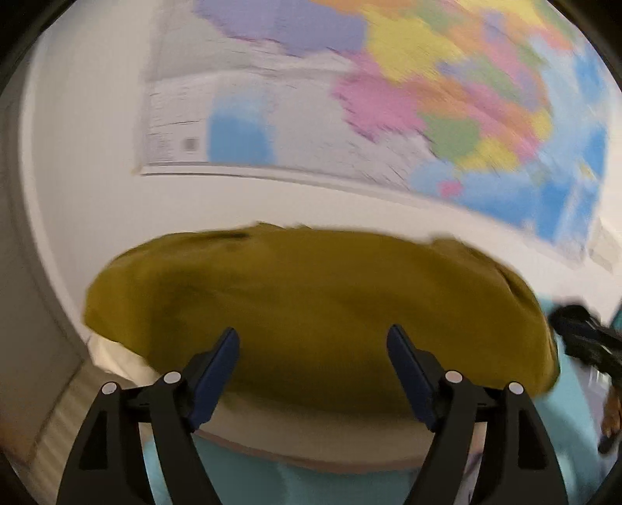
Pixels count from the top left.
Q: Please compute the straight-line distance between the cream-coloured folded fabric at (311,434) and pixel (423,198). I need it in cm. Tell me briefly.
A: Measured point to point, the cream-coloured folded fabric at (311,434) and pixel (423,198) are 31.4cm apart.
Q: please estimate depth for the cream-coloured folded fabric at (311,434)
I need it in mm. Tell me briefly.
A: The z-distance from the camera to the cream-coloured folded fabric at (311,434) is 135mm.
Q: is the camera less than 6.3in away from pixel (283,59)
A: no
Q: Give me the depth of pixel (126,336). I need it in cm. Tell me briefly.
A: Pixel (126,336) lies at roughly 14.1cm from the camera.
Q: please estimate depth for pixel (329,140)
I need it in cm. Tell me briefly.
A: In this image, the depth of pixel (329,140) is roughly 27.7cm.
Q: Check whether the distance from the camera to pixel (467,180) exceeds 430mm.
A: no
